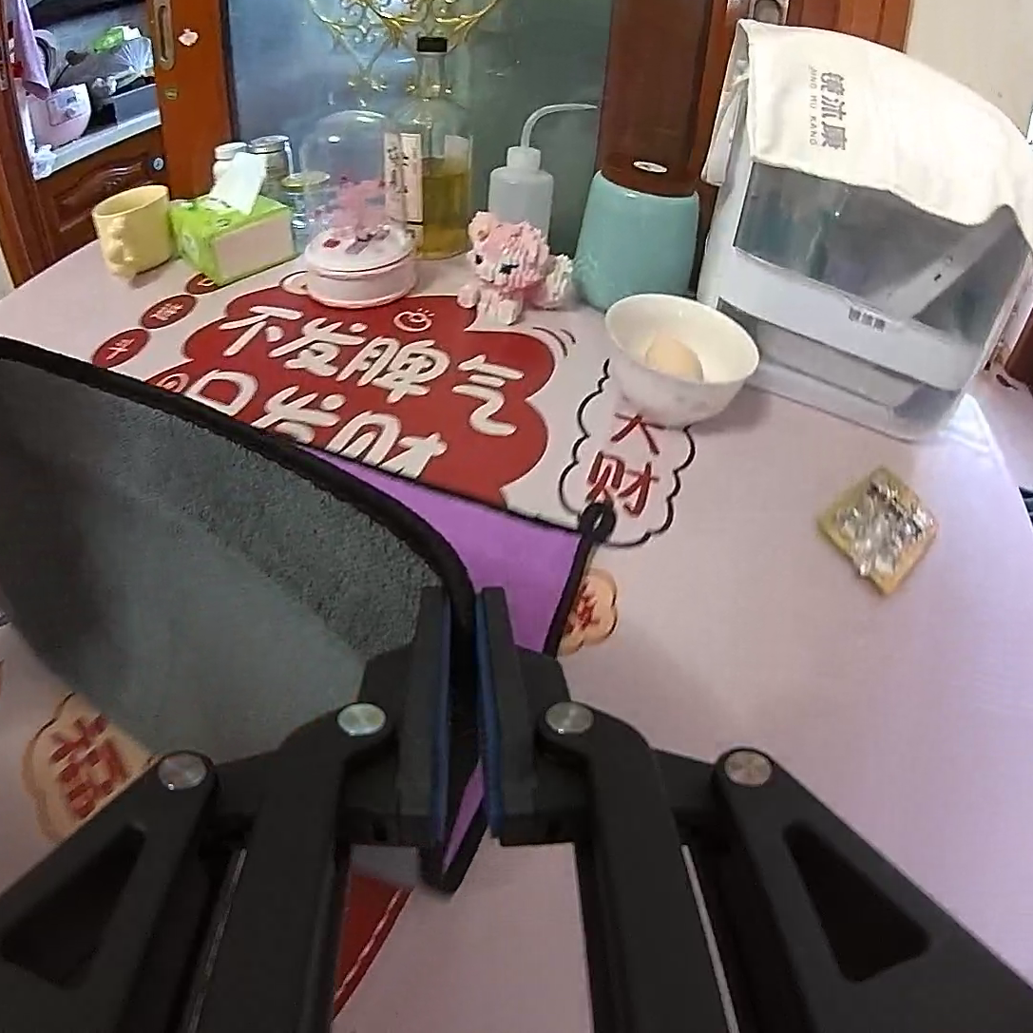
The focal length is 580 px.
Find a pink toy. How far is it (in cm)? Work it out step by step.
Position in the image: (512, 262)
Opposite edges: (509, 324), (526, 223)
Size in the image = √((526 − 509)² + (324 − 223)²) = 102 px
Actual size ≈ 8.9 cm
Distance from the camera = focal length × actual size / size in the image = 580 × 8.9 / 102 = 50.6 cm
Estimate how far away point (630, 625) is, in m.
0.29
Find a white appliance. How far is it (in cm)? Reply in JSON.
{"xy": [871, 305], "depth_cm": 34.6}
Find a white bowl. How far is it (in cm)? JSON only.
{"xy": [729, 353], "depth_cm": 39.7}
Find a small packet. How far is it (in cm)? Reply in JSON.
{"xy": [882, 525], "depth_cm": 33.2}
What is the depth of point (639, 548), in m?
0.33
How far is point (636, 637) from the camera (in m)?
0.29
